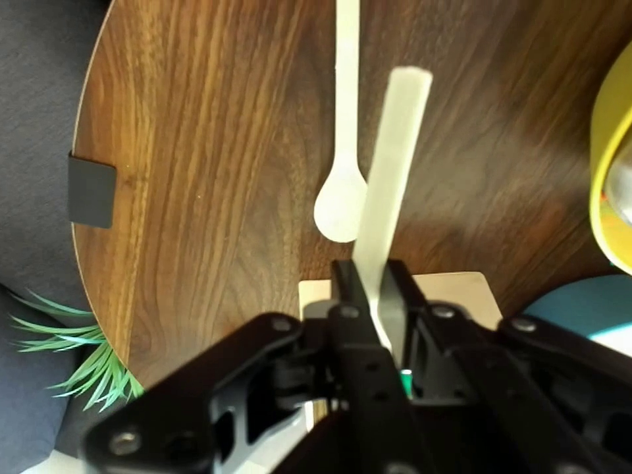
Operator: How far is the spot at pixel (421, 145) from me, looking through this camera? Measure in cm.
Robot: Approximately 28.4cm
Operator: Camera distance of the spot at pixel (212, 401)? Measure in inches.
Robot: Approximately 3.6in
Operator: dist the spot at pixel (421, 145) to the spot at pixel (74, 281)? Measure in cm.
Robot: Approximately 118.3cm
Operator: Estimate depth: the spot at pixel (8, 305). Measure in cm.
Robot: Approximately 120.2cm
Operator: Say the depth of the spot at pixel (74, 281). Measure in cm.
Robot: Approximately 122.5cm
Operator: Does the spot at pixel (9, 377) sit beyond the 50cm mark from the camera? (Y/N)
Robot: Y
